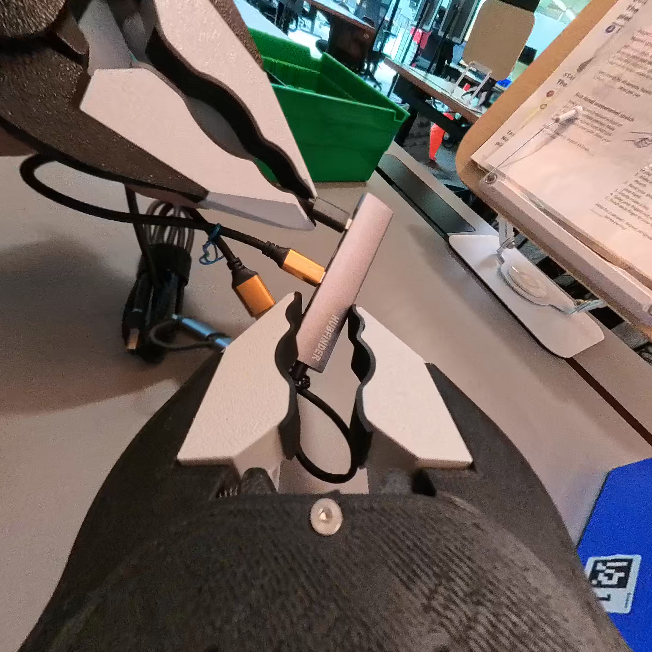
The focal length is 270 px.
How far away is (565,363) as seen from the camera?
1.066ft

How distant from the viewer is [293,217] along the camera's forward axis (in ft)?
0.470

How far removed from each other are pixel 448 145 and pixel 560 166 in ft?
14.643

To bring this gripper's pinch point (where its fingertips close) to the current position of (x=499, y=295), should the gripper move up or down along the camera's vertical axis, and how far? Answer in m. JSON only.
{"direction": "up", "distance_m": 0.026}

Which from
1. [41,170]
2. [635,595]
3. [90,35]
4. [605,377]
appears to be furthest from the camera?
[605,377]

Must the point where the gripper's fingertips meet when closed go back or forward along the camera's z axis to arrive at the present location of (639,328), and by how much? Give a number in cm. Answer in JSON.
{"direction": "forward", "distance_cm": 9.2}

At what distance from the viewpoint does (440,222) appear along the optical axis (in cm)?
45.4

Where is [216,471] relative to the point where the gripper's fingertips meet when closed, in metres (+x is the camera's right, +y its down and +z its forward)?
(-0.024, 0.046, -0.092)

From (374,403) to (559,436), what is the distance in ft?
0.910

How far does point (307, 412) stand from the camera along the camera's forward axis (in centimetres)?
18.7

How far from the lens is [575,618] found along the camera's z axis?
41 millimetres

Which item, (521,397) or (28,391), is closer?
(28,391)

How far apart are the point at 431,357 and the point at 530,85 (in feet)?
1.043

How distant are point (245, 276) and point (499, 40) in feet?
6.762

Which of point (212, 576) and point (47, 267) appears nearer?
point (212, 576)

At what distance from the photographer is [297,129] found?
30.7 centimetres

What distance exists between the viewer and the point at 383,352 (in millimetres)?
96

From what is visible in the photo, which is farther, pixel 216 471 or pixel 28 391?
pixel 28 391

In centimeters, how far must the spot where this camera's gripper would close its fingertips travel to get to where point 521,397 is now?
23.5

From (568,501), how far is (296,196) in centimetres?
29.5

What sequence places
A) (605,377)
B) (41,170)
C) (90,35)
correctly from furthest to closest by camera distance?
1. (605,377)
2. (41,170)
3. (90,35)

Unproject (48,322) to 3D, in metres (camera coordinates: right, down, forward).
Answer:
(-0.169, -0.002, 0.167)

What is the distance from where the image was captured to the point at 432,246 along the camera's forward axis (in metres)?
0.396

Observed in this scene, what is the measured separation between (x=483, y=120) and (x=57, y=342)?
0.455 meters

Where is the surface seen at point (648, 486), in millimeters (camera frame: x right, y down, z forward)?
(231, 114, 196)

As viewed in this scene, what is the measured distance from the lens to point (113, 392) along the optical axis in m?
0.156

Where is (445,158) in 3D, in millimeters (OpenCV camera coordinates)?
(1509, -2129, 3467)
